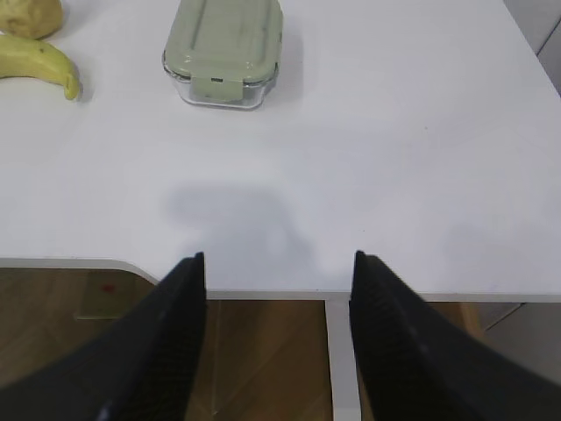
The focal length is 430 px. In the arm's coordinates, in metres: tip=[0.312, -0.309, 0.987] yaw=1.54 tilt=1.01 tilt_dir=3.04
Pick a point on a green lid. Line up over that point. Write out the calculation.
Green lid: at (223, 46)
Where the gripper would land: (241, 393)
Gap right in the picture ≈ -0.029 m
Gap up in the picture ≈ 0.282 m
Picture right, in the arm's axes = (cos(yaw), sin(yaw)) = (cos(1.54), sin(1.54)) = (0.031, 1.000)
Picture up, in the arm's axes = (-sin(yaw), cos(yaw)) = (-1.000, 0.031)
Move = gap right * picture right + gap up * picture up = -0.029 * (0.031, 1.000) + 0.282 * (-1.000, 0.031) = (-0.283, -0.020) m
Target = tip + move = (0.312, -0.309) + (-0.283, -0.020) = (0.029, -0.329) m
Length of the move = sqrt((-0.283)^2 + (-0.020)^2) = 0.284 m
Lined up to begin with (within 0.02 m)? 0.284 >= 0.02, so no
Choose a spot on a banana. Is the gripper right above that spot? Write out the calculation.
Banana: at (24, 57)
Where the gripper would land: (241, 393)
Gap right in the picture ≈ -0.214 m
Gap up in the picture ≈ 0.293 m
Picture right, in the arm's axes = (cos(yaw), sin(yaw)) = (cos(1.54), sin(1.54)) = (0.031, 1.000)
Picture up, in the arm's axes = (-sin(yaw), cos(yaw)) = (-1.000, 0.031)
Move = gap right * picture right + gap up * picture up = -0.214 * (0.031, 1.000) + 0.293 * (-1.000, 0.031) = (-0.300, -0.205) m
Target = tip + move = (0.312, -0.309) + (-0.300, -0.205) = (0.012, -0.514) m
Length of the move = sqrt((-0.300)^2 + (-0.205)^2) = 0.363 m
Lined up (within 0.02 m)? 0.363 >= 0.02, so no
